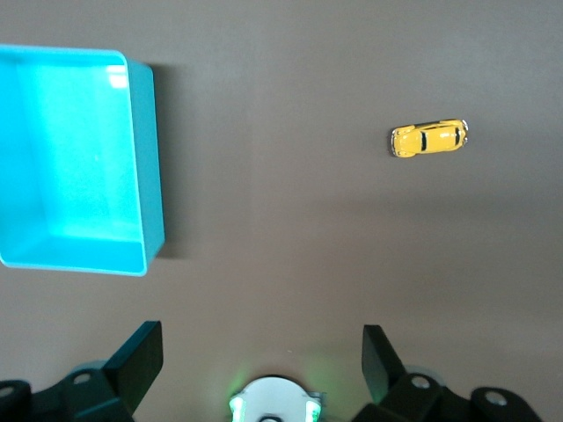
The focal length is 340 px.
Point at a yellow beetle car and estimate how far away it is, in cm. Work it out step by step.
Position in the image: (444, 135)
Opposite edges: (390, 143), (467, 132)
Apparent span = √((467 − 390)² + (143 − 132)²) = 78 px
Real span ≈ 11.2 cm
Distance = focal length × real span / apparent span = 340 × 11.2 / 78 = 48.8 cm
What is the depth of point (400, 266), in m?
0.615
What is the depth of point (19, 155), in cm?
55.8
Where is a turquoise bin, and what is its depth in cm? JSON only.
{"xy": [81, 198], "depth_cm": 60.6}
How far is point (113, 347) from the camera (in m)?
0.714
